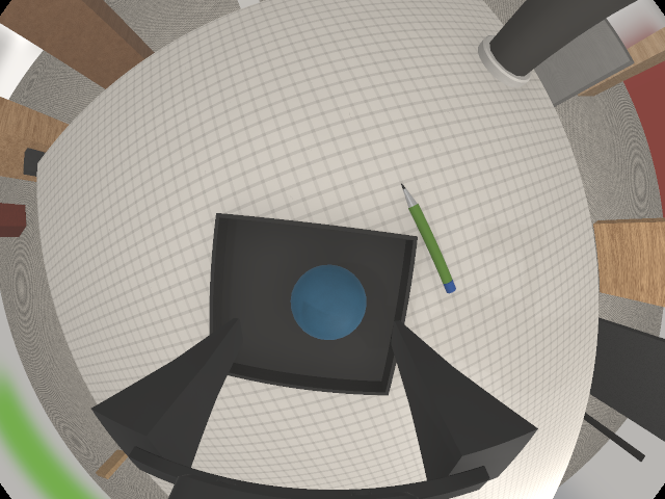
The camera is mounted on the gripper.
> in the cam frame, jaws up or down toward the marker
Answer in a sentence.
In my own camera frame, to point at the marker I have to go up.
> Please identify which of the tray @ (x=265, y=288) and point (x=311, y=52) is closest to the gripper fingertips. Answer in a sentence.
The jaws are nearer to one of the tray and point (x=311, y=52), namely the tray.
> For a straight-on approach to point (x=144, y=89), what lateral and vertical repositioning does the gripper need first? Answer in a sentence.
For a straight-on approach to point (x=144, y=89), shift the end effector 10.3 in left and 9.6 in up.
> For point (x=424, y=255), give the up-or-down offset from the gripper's boresight in the wrist image. Answer in a sentence.
In tool coordinates, the vertical delta from the gripper's pointing axis to point (x=424, y=255) is 0.4 in up.
> What is the depth value of the marker? Answer in a sentence.
The estimated depth of the marker from the camera is 9.6 in.
> How far to the side of the end effector does the ball lie? Answer in a sentence.
The TCP must translate sideways to align with the ball, by 0.3 in right.
> Horizontally speaking, is the marker right of the tool tip?
Yes
